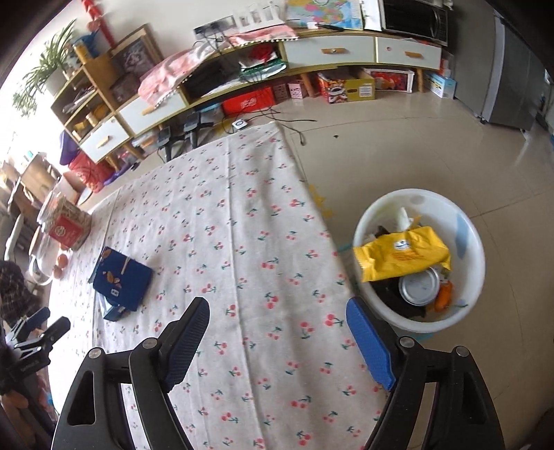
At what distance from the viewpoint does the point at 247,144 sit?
13.64 inches

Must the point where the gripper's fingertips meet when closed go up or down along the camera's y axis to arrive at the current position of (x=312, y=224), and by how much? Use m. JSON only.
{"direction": "up", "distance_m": 0.060}

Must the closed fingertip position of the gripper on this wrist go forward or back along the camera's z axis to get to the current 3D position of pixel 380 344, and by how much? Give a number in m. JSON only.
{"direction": "back", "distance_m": 0.058}

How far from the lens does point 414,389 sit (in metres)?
0.045

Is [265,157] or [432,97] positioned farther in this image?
[432,97]

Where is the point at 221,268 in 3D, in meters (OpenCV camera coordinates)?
(-0.068, 0.029, 0.248)

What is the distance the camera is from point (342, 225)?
596 mm

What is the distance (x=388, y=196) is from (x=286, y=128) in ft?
2.543

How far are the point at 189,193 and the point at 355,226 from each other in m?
0.453

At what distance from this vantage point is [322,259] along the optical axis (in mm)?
230

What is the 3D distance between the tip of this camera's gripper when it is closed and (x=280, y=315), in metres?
0.087

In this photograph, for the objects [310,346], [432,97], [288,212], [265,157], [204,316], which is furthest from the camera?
[432,97]

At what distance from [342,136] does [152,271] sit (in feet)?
2.727

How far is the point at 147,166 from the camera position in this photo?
1047 millimetres

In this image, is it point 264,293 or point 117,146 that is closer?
point 264,293

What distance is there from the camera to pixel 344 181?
0.667 meters

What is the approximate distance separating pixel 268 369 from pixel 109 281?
9.97 inches

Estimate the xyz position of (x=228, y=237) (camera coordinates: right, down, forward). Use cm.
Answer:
(-6.3, -0.8, 26.5)

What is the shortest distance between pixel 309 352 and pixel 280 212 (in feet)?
0.556

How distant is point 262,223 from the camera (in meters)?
0.264

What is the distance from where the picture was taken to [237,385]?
0.180 metres

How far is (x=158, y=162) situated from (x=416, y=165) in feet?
4.208

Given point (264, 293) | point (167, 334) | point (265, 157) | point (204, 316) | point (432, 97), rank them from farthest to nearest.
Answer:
point (432, 97) → point (265, 157) → point (264, 293) → point (204, 316) → point (167, 334)

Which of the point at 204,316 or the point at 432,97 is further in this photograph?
the point at 432,97

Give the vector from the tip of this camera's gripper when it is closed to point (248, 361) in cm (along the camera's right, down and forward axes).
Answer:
(-3.1, 8.2, 6.1)

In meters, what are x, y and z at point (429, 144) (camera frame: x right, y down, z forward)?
(0.650, -0.429, 0.674)

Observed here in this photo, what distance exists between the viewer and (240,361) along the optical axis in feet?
0.630
